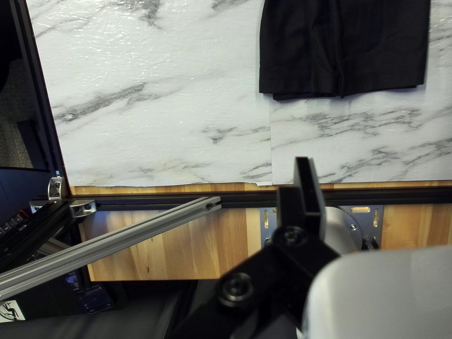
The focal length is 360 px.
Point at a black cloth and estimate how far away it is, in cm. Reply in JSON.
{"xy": [343, 35], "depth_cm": 46.0}
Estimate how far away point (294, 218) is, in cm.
11.9
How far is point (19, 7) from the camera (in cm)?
47.2
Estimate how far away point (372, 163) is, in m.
0.526
